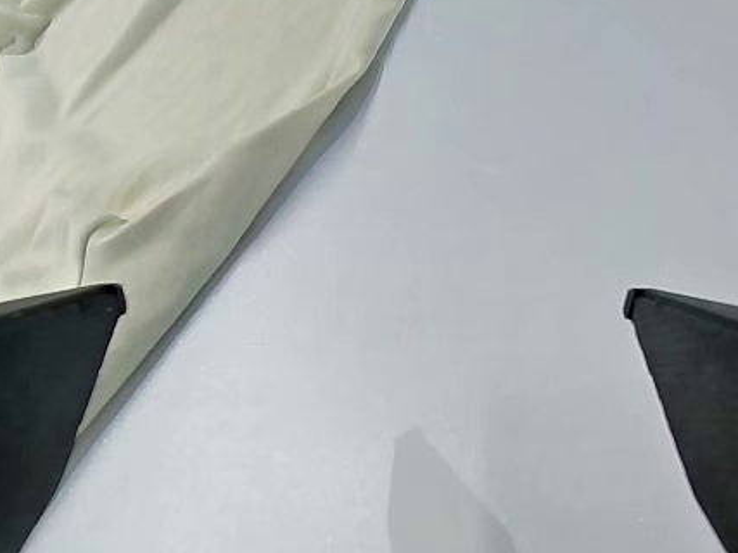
distance from camera to point [339, 265]? Answer: Roughly 6.5 inches from the viewpoint.
Work out which of point [427, 291] and point [707, 286] is closer to the camera. Answer: Should be point [707, 286].
With point [514, 292] as zero, what's the depth of point [655, 38]? Answer: Around 0.9 inches deeper.
For my depth test, please say which of point [731, 344] and point [419, 310] is the farther object. Answer: It's point [419, 310].
Give an estimate of the distance between point [339, 265] and point [655, 38]. Answer: ~4.8 inches
